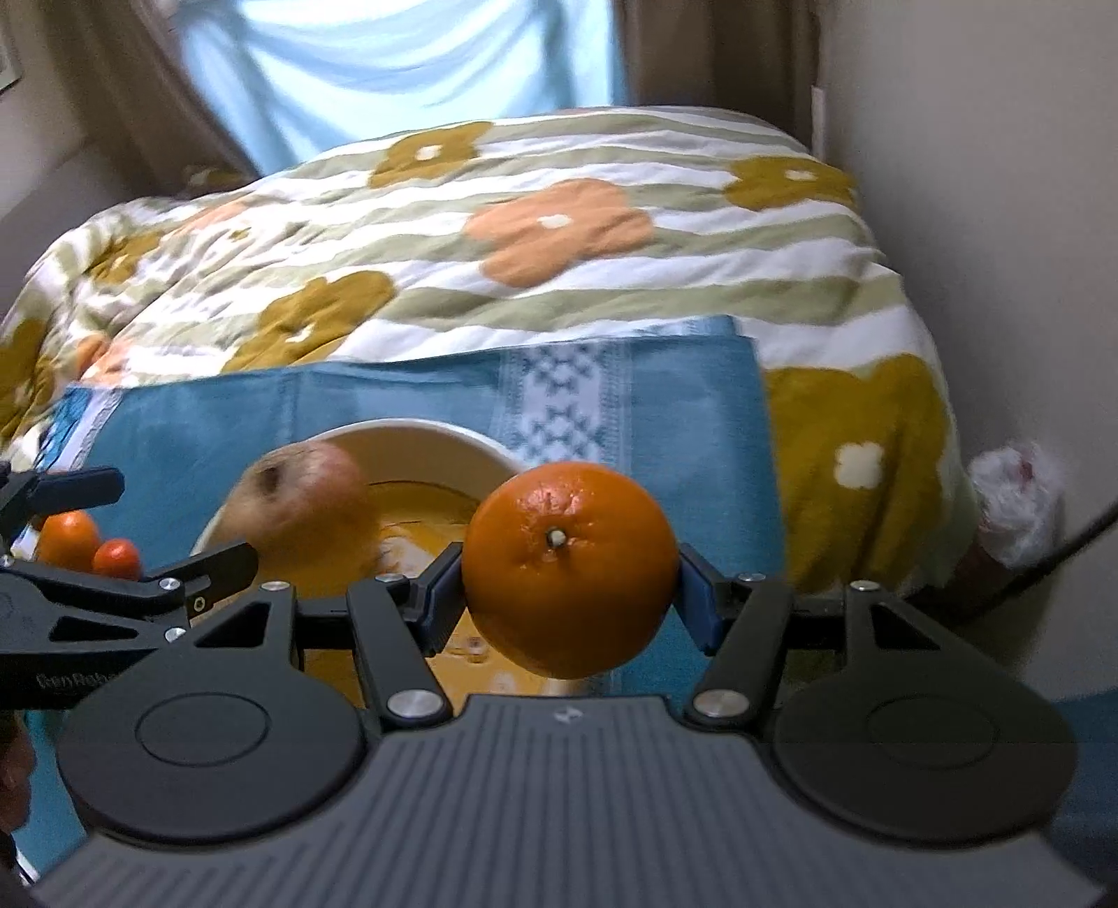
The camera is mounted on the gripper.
The width of the orange seen at (568, 553) is 52 millimeters.
